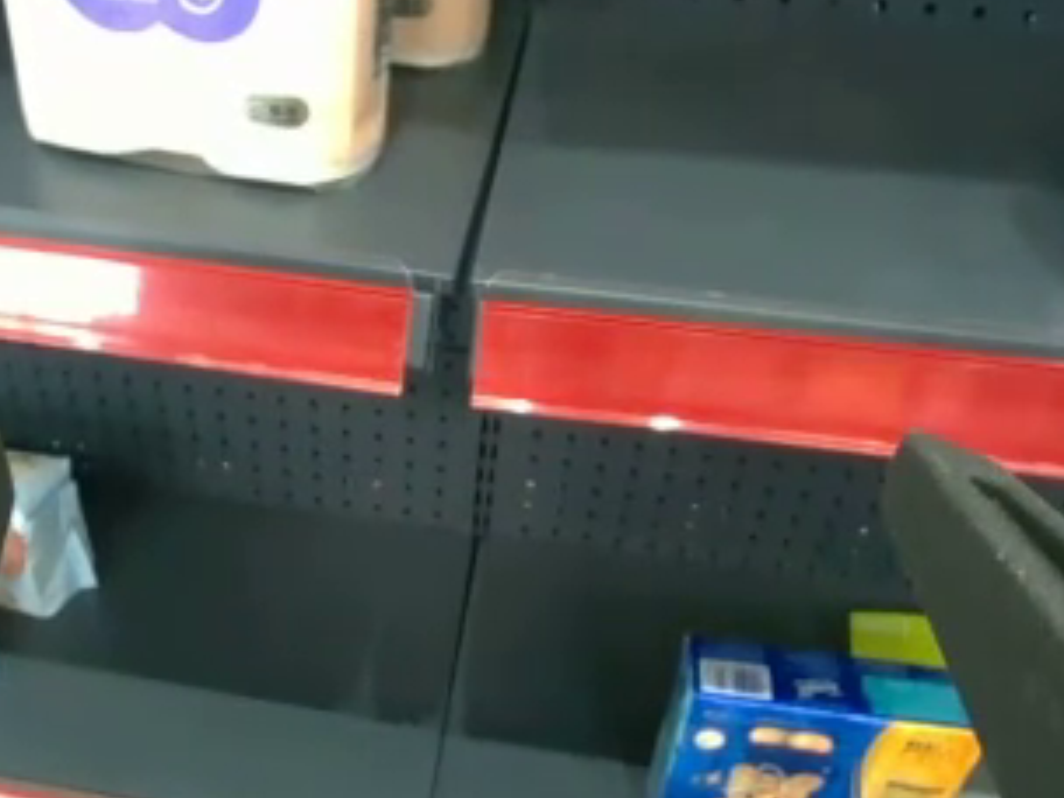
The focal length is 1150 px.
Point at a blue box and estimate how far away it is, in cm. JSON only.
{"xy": [810, 761], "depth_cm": 61.8}
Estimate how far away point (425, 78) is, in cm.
54.2
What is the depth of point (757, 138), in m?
0.51
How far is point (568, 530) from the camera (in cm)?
85.2
